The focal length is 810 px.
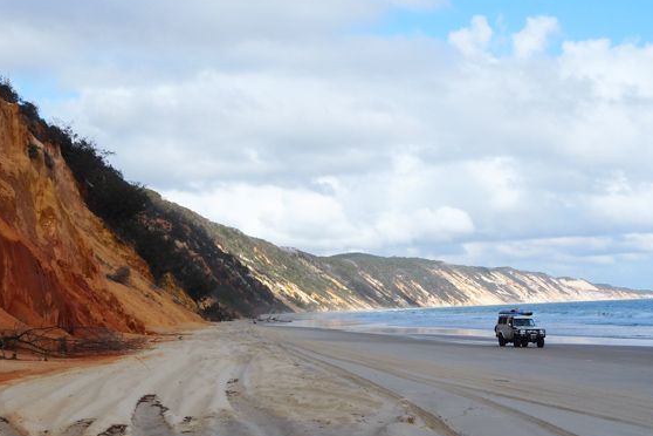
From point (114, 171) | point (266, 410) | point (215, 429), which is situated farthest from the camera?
point (114, 171)

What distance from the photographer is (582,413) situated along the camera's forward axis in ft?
39.2

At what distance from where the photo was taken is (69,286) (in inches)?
1152

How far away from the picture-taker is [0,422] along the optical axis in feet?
29.6

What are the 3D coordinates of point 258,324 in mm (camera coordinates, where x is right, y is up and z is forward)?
(-5249, -8085, 61846)

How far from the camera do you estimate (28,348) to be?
1979 centimetres

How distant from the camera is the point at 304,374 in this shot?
16715 mm

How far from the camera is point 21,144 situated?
108 ft

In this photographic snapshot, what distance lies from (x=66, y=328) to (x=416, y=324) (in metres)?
47.5

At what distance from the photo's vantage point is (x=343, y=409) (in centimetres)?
1101

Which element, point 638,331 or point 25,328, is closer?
point 25,328

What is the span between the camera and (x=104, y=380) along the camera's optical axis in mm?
13805

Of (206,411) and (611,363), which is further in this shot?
(611,363)

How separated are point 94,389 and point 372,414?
4.52 metres

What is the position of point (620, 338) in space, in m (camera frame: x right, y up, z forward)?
(14.88, -6.10, 42.70)

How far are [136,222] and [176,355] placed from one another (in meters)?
41.1

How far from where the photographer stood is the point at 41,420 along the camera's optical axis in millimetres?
9340

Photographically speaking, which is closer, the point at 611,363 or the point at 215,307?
the point at 611,363

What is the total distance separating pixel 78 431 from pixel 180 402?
2.74m

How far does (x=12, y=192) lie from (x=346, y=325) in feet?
137

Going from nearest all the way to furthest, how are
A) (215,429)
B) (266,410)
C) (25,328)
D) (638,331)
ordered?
1. (215,429)
2. (266,410)
3. (25,328)
4. (638,331)

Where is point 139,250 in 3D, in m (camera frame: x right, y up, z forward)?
(-13.38, -2.31, 57.45)

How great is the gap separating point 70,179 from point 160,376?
34797 mm
